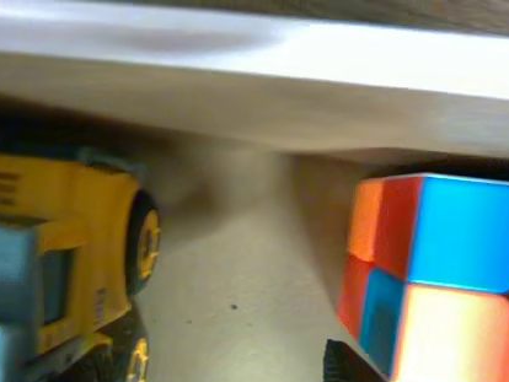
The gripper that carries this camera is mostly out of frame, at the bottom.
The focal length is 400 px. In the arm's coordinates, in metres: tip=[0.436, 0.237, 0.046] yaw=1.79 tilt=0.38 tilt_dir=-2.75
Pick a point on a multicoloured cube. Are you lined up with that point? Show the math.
Multicoloured cube: pixel (469, 283)
Where the gripper would land: (218, 307)
Offset right in the image ≈ 0.059 m
Offset up in the image ≈ 0.021 m
Image right, in the arm's axes = (cos(yaw), sin(yaw)) = (cos(1.79), sin(1.79)) = (-0.217, 0.976)
Image up, in the arm's axes = (-sin(yaw), cos(yaw)) = (-0.976, -0.217)
Move = offset right · image right + offset up · image up = 0.059 · (-0.217, 0.976) + 0.021 · (-0.976, -0.217) = (-0.033, 0.053) m
Target = tip + move = (0.436, 0.237) + (-0.033, 0.053) = (0.403, 0.290) m
Distance to move = √((-0.033)² + 0.053²) = 0.062 m
Lined up (within 0.02 m)? 0.062 ≥ 0.02, so no
